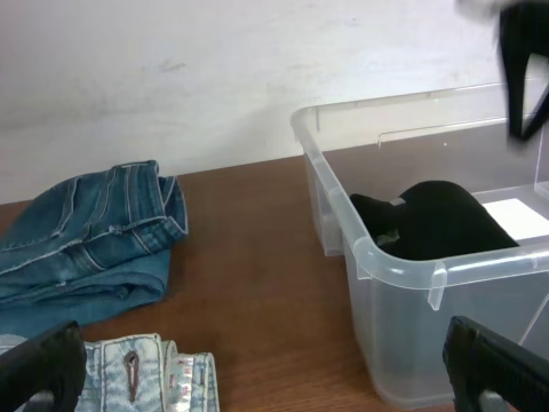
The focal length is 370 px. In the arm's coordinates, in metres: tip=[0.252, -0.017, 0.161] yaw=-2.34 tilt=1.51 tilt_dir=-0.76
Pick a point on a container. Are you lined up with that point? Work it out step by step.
Container: at (544, 290)
Where the gripper would land if lowered straight down: below the image
Gap right in the image ≈ 0.135 m
Gap up in the image ≈ 0.076 m
Image right, in the arm's axes = (cos(yaw), sin(yaw)) = (cos(-2.34), sin(-2.34)) = (-0.696, -0.718)
Image up, in the arm's axes = (-sin(yaw), cos(yaw)) = (0.718, -0.696)
Move = gap right × image right + gap up × image up = 0.135 × (-0.696, -0.718) + 0.076 × (0.718, -0.696) = (-0.039, -0.150) m
Target = tip + move = (0.252, -0.017) + (-0.039, -0.150) = (0.213, -0.167) m
Distance to move = √((-0.039)² + (-0.150)²) = 0.155 m
Lined up (within 0.02 m)? 0.155 ≥ 0.02, so no
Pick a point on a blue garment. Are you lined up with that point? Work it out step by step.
Blue garment: at (74, 267)
Where the gripper would land if lowered straight down: below the image
Gap right in the image ≈ -0.193 m
Gap up in the image ≈ 0.202 m
Image right, in the arm's axes = (cos(yaw), sin(yaw)) = (cos(-2.34), sin(-2.34)) = (-0.696, -0.718)
Image up, in the arm's axes = (-sin(yaw), cos(yaw)) = (0.718, -0.696)
Move = gap right × image right + gap up × image up = -0.193 × (-0.696, -0.718) + 0.202 × (0.718, -0.696) = (0.279, -0.002) m
Target = tip + move = (0.252, -0.017) + (0.279, -0.002) = (0.531, -0.019) m
Distance to move = √(0.279² + (-0.002)²) = 0.279 m
Lined up (within 0.02 m)? 0.279 ≥ 0.02, so no
